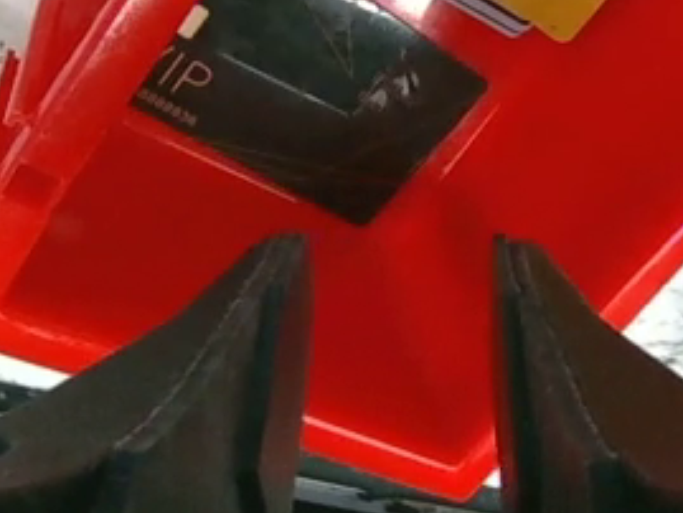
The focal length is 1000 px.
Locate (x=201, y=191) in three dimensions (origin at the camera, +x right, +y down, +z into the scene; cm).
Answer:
(-3.2, -1.5, 23.5)

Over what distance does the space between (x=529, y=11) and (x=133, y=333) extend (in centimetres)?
11.2

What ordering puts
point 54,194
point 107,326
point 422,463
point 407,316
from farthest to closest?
point 407,316 → point 422,463 → point 107,326 → point 54,194

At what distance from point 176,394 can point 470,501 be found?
0.285 metres

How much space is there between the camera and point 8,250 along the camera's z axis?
170 millimetres

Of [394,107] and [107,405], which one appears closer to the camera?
[107,405]

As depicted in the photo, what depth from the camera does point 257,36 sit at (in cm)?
23.4

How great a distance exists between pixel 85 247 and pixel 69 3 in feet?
0.166

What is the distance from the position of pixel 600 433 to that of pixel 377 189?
189mm

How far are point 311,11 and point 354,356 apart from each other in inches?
3.16

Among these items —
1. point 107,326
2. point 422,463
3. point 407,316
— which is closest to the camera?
point 107,326

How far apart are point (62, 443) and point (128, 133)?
0.558 feet

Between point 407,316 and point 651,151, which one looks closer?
point 651,151

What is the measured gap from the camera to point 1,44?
0.753ft

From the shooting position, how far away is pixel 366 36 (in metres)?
0.238

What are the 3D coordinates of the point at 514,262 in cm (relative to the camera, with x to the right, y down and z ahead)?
(2.3, 0.1, 13.0)

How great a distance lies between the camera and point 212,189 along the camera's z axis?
237 millimetres

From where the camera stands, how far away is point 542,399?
10.0 cm

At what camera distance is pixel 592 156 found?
0.219m

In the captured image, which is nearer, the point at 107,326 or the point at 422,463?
the point at 107,326

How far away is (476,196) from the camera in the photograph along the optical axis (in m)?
0.252

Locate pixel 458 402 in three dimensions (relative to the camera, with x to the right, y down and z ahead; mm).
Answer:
(26, 32, 226)

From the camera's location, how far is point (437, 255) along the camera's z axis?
0.256 m
